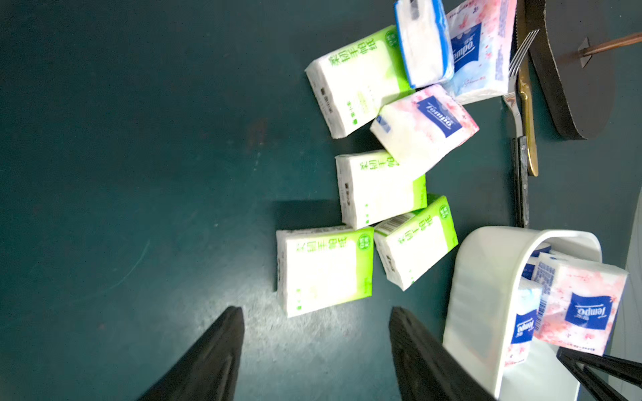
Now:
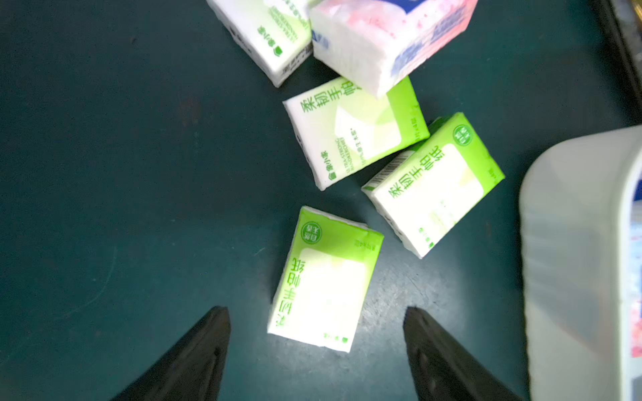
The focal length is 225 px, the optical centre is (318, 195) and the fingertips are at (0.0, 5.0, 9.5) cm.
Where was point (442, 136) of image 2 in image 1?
[433, 209]
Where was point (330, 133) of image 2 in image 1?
[372, 190]
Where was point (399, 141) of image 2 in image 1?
[411, 207]
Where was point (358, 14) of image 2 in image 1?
[420, 126]
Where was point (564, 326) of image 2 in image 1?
[468, 345]
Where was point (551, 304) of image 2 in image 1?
[463, 330]
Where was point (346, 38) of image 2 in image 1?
[407, 136]
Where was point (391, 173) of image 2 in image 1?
[398, 226]
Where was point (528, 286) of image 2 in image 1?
[450, 317]
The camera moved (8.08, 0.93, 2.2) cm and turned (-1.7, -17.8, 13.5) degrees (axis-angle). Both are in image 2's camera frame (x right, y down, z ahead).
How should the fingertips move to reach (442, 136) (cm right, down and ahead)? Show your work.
In image 1: (433, 209)
Lens distortion: small
Corrected for the turn = (433, 209) rotated by (1.7, 17.8, -13.5) degrees = (541, 161)
Shift in x = 541 − 442 = 99 px
Pixels from centre = 541 − 318 = 223 px
Depth = (focal length × move right − pixels from centre × move ahead) / shift = (225 × 8.08 − 223 × 2.2) / 99 = (1818 − 490.6) / 99 = 1327.4 / 99 = 13.4 cm
Right of the camera ≈ 7.4 cm
Down from the camera ≈ -3.3 cm
From the fingertips = (right, down, depth) − fingertips = (7.4, -3.3, 13.4) − (0.0, 5.0, 9.5) = (7.4, -8.3, 3.9) cm
Is that point where the fingertips would close? no
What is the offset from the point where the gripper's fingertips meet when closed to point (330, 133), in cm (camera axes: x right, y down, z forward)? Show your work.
In image 1: (372, 190)
Lens distortion: small
Corrected for the turn = (372, 190) rotated by (1.7, 17.8, -13.5) degrees = (450, 159)
Shift in x = 450 − 330 = 120 px
Pixels from centre = 450 − 318 = 132 px
Depth = (focal length × move right − pixels from centre × move ahead) / shift = (225 × 8.08 − 132 × 2.2) / 120 = (1818 − 290.4) / 120 = 1527.6 / 120 = 12.7 cm
Right of the camera ≈ 0.7 cm
Down from the camera ≈ -3.3 cm
From the fingertips = (right, down, depth) − fingertips = (0.7, -3.3, 12.7) − (0.0, 5.0, 9.5) = (0.7, -8.3, 3.2) cm
Is that point where the fingertips would close? no
